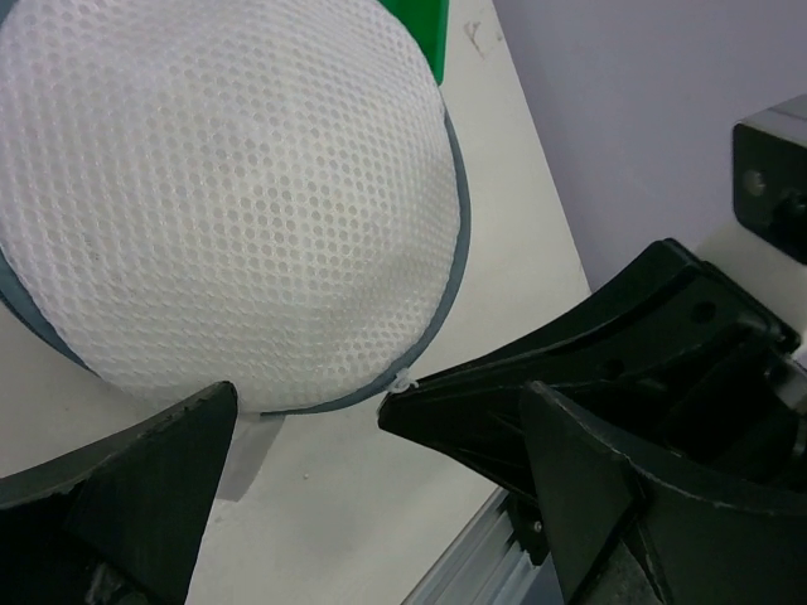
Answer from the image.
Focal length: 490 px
**Give me the side offset to the green tray at [424, 30], measured from the fingertips. Report lengths in centimetres.**
It comes to 2.2cm to the right.

**How far away along the pointing direction is the green tray at [424, 30] from the gripper fingertips, in centimetres?**
It's 37.8cm.

